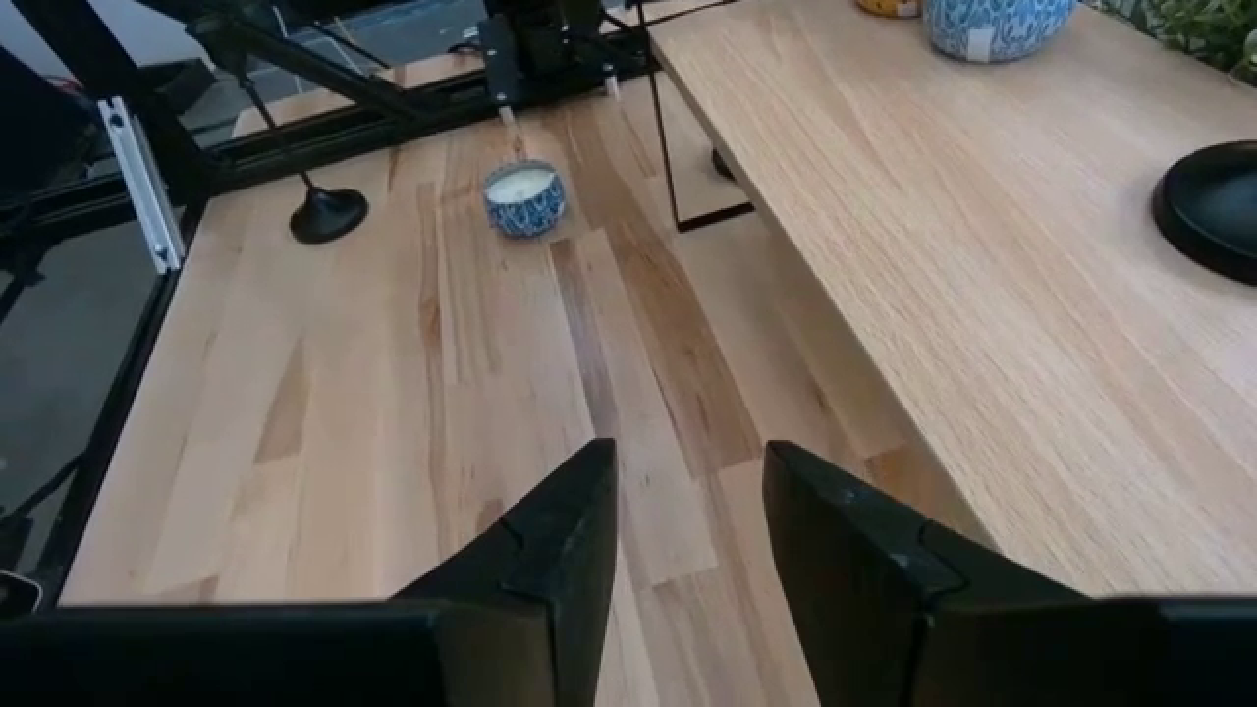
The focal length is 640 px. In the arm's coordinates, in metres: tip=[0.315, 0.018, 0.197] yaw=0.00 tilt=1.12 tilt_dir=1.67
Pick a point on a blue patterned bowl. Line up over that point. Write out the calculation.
Blue patterned bowl: at (984, 30)
Spot straight below the gripper: below the image
Gap right in the image ~ 0.132 m
Gap up in the image ~ 0.228 m
Image right, in the arm's axes = (cos(yaw), sin(yaw)) = (cos(0.00), sin(0.00)) = (1.000, 0.000)
Image up, in the arm's axes = (-sin(yaw), cos(yaw)) = (0.000, 1.000)
Move = gap right * image right + gap up * image up = 0.132 * (1.000, 0.000) + 0.228 * (0.000, 1.000) = (0.132, 0.228) m
Target = tip + move = (0.315, 0.018) + (0.132, 0.228) = (0.447, 0.246) m
Length of the move = sqrt(0.132**2 + 0.228**2) = 0.263 m
Already lined up (within 0.02 m)? 0.263 >= 0.02, so no
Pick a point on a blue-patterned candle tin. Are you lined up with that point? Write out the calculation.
Blue-patterned candle tin: at (525, 199)
Spot straight below the gripper: below the image
Gap right in the image ~ -0.131 m
Gap up in the image ~ 0.346 m
Image right, in the arm's axes = (cos(yaw), sin(yaw)) = (cos(0.00), sin(0.00)) = (1.000, 0.000)
Image up, in the arm's axes = (-sin(yaw), cos(yaw)) = (0.000, 1.000)
Move = gap right * image right + gap up * image up = -0.131 * (1.000, 0.000) + 0.346 * (0.000, 1.000) = (-0.131, 0.346) m
Target = tip + move = (0.315, 0.018) + (-0.131, 0.346) = (0.184, 0.364) m
Length of the move = sqrt((-0.131)**2 + 0.346**2) = 0.370 m
Lined up (within 0.02 m)? 0.370 >= 0.02, so no
